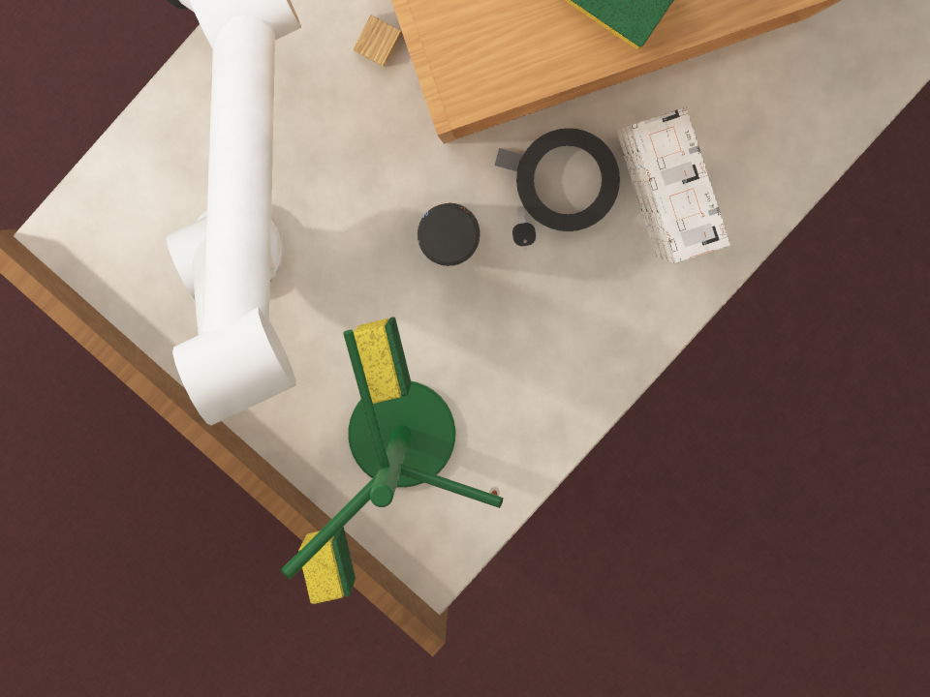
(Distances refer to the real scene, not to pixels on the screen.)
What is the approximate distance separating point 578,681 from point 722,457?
0.403 metres

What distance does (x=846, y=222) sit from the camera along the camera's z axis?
9.620 feet

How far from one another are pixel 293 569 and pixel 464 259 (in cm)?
40.9

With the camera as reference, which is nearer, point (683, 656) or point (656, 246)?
point (656, 246)

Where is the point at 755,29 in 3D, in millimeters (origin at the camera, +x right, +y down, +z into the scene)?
(319, -351, 2168)

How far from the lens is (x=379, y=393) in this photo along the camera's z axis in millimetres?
1868

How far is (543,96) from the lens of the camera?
1863 millimetres

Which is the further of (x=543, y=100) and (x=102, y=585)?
(x=102, y=585)

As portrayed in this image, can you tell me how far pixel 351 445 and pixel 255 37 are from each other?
0.510 meters

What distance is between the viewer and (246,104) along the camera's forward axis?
188.5 cm

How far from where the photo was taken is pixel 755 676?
2.987 meters

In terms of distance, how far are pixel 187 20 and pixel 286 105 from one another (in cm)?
78.4

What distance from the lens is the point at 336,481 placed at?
2225 mm

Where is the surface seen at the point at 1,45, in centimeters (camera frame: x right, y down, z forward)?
(-68.7, -45.0, 292.2)

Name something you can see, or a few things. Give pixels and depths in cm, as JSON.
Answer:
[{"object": "jar", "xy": [449, 234], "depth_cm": 207.1}]

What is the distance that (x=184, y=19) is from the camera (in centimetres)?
291.7

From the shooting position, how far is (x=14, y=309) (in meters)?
2.952

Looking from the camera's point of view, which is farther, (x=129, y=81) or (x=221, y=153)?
(x=129, y=81)
